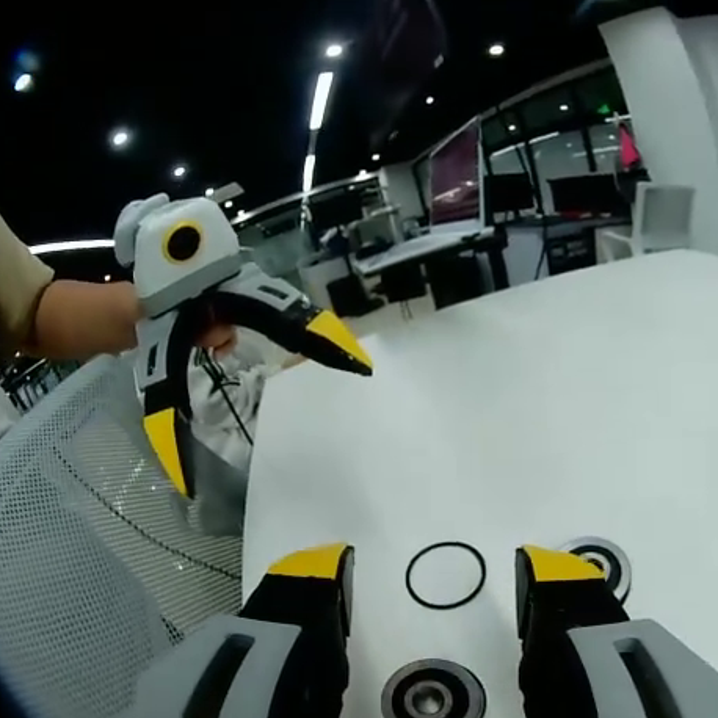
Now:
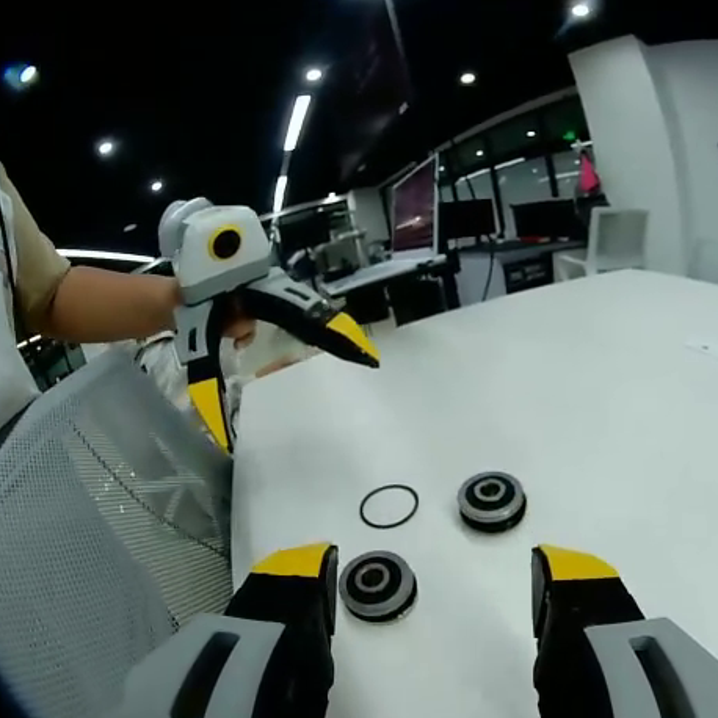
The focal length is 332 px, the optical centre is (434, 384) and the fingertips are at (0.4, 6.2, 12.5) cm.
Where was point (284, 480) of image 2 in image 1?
[298, 490]
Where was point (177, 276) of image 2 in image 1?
[136, 286]
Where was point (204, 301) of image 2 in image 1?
[168, 312]
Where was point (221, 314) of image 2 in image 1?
[191, 323]
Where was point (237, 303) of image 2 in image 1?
[210, 307]
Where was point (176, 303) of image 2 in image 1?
[140, 315]
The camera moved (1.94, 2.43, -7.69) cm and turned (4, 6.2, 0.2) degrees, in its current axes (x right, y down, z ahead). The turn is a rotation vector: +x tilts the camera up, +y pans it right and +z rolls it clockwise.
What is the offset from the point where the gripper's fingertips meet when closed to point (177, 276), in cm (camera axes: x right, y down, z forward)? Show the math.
Match in image 1: (136, 286)
Lens distortion: too large to triangulate
Estimated depth ≈ 17.9 cm
Right of the camera ≈ -18.7 cm
Down from the camera ≈ -7.9 cm
Offset = (right, down, depth) − fingertips = (-18.7, -7.9, 17.9) − (0.4, 6.2, 12.5) = (-19.1, -14.1, 5.4) cm
Between the fingers? no
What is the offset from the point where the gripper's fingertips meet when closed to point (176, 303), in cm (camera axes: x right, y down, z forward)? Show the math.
Match in image 1: (140, 315)
Lens distortion: too large to triangulate
Estimated depth ≈ 20.8 cm
Right of the camera ≈ -21.5 cm
Down from the camera ≈ -6.8 cm
Offset = (right, down, depth) − fingertips = (-21.5, -6.8, 20.8) − (0.4, 6.2, 12.5) = (-21.9, -13.0, 8.3) cm
Between the fingers? no
